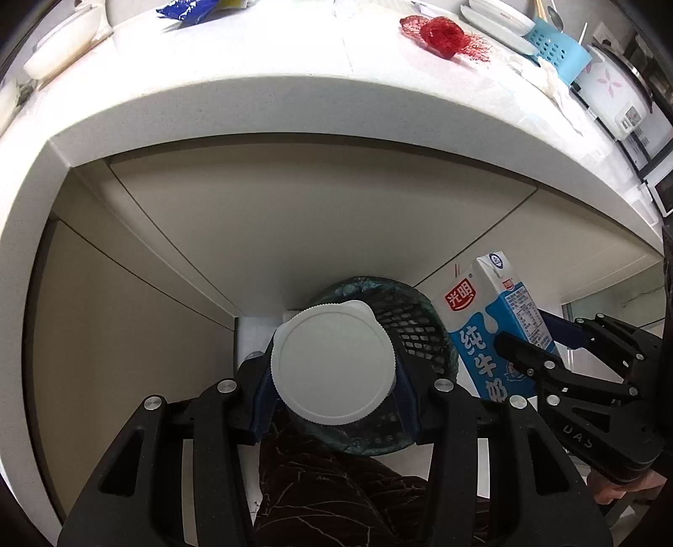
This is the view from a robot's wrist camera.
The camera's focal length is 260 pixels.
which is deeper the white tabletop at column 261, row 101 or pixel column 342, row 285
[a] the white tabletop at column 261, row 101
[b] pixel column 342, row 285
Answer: b
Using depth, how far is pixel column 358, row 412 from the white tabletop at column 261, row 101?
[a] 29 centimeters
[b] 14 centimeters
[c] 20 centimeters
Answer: b
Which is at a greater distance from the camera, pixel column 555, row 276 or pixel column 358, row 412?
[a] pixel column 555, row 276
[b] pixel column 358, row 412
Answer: a
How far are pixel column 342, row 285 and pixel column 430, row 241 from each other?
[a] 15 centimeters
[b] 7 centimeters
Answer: a
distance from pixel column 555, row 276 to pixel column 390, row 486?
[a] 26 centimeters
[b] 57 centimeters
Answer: b
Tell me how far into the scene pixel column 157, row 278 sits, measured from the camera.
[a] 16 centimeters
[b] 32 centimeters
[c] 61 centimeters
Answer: b
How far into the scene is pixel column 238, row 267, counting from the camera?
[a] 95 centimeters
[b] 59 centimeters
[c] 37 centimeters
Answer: c
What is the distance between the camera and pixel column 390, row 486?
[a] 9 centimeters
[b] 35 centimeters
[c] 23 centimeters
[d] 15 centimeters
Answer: b
